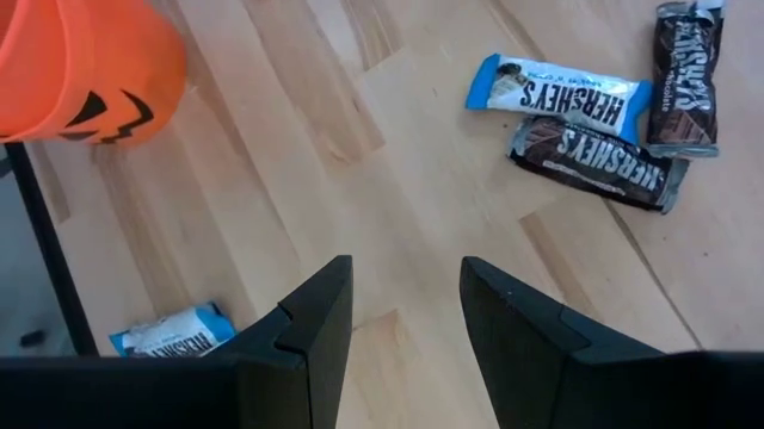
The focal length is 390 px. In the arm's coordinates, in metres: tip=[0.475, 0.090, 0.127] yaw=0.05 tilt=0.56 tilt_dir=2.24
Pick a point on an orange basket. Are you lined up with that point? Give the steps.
Orange basket: at (84, 66)
Going straight down, the gripper lands at: (471, 262)
Offset right in the picture ≈ -0.191 m
Offset up in the picture ≈ 0.107 m
Picture right, in the arm's axes = (cos(yaw), sin(yaw)) = (cos(0.05), sin(0.05)) = (0.999, 0.050)
Picture up, in the arm's axes = (-sin(yaw), cos(yaw)) = (-0.050, 0.999)
Move = offset right × picture right + offset up × picture up = -0.191 × (0.999, 0.050) + 0.107 × (-0.050, 0.999) = (-0.196, 0.097) m
New position = tip + move = (0.475, 0.090) + (-0.196, 0.097) = (0.279, 0.187) m
Length of the move = √((-0.196)² + 0.097²) = 0.219 m
Lined up (within 0.02 m)? 0.219 ≥ 0.02, so no
